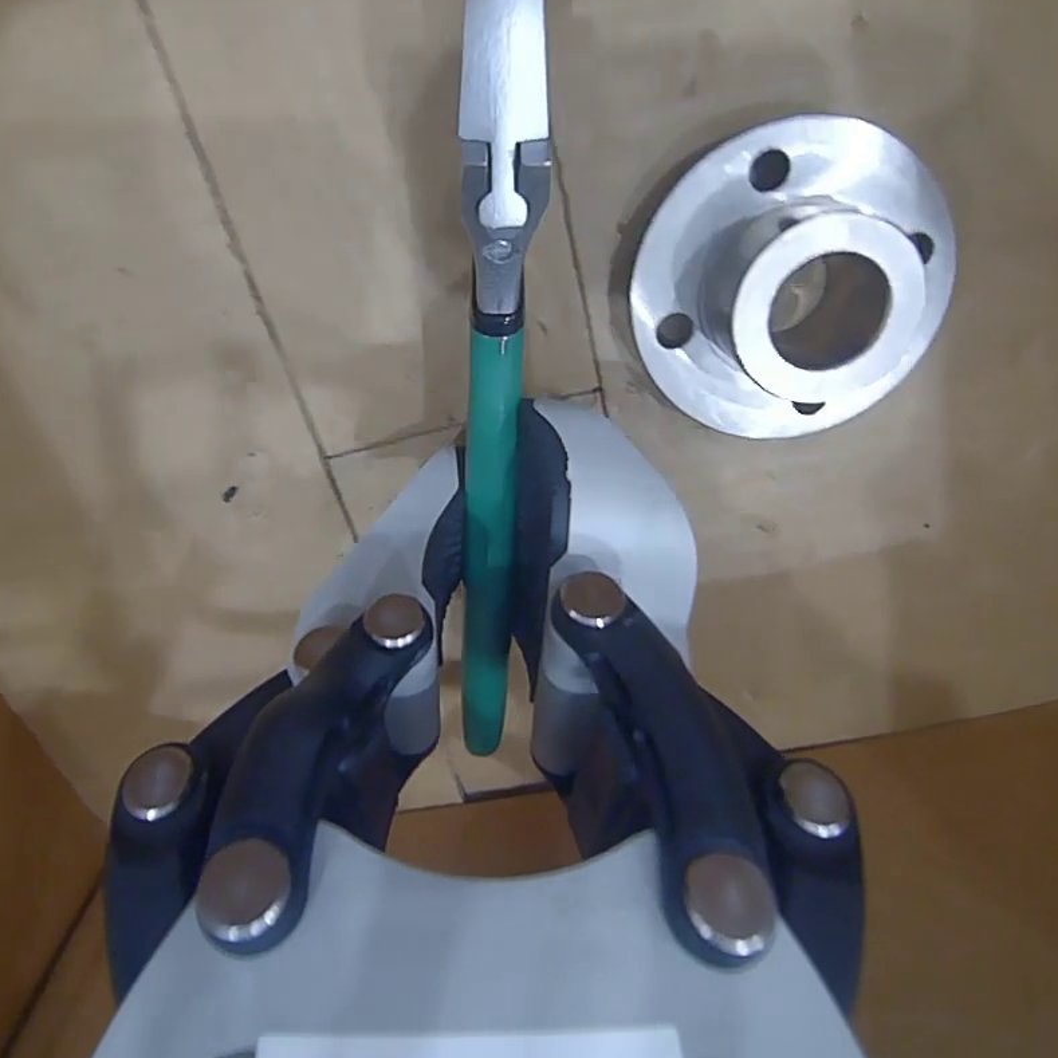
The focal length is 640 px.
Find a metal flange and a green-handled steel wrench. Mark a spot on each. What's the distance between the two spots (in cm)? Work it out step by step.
Metal flange: pixel (731, 309), depth ~ 9.7 cm
Green-handled steel wrench: pixel (504, 63), depth ~ 8.4 cm
Offset in the image plane ~ 4.6 cm
Depth offset = 9.7 - 8.4 = 1.3 cm
Straight-line distance = sqrt(offset in the image plane**2 + depth offset**2) = sqrt(4.6**2 + 1.3**2) = 4.8 cm
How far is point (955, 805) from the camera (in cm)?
14.2
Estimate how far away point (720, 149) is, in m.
0.101
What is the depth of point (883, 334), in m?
0.097
